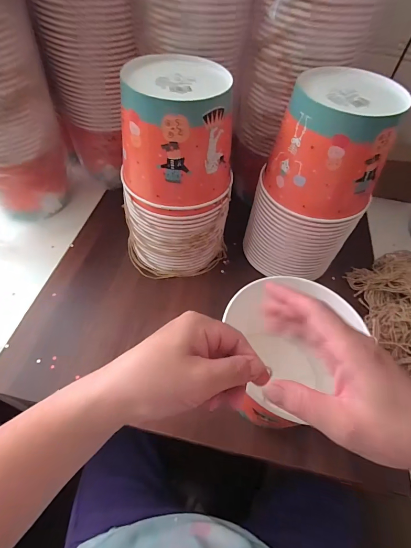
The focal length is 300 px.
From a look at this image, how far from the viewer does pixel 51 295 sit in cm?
48.7

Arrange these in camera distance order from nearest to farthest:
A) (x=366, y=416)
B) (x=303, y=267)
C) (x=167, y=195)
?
(x=366, y=416) < (x=167, y=195) < (x=303, y=267)

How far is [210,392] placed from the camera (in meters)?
0.201

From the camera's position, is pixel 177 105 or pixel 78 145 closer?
pixel 177 105

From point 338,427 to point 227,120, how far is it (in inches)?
13.50

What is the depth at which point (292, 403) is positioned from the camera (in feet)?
0.659

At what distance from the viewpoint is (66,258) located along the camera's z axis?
1.741 feet

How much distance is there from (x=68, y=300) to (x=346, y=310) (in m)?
0.409

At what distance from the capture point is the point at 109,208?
1.976 ft

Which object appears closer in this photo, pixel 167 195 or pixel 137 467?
pixel 167 195

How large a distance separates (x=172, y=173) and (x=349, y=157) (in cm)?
21.1

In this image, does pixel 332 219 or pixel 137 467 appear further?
pixel 137 467

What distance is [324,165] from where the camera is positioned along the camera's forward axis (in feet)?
1.176

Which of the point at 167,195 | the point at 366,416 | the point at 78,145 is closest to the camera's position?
the point at 366,416

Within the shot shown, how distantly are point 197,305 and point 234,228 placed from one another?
21.0 centimetres

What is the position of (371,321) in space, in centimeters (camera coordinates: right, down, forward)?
(26.8, 7.7, 48.4)

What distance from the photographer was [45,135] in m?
0.497

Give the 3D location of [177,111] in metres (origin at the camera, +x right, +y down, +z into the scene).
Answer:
(-0.030, -0.174, 0.322)

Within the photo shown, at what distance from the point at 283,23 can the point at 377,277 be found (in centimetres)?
39.8

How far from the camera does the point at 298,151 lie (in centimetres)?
36.8

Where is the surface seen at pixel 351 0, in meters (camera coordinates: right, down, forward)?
(0.177, -0.332, 0.365)

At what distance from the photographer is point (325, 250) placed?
474 mm

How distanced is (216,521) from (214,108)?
0.575m
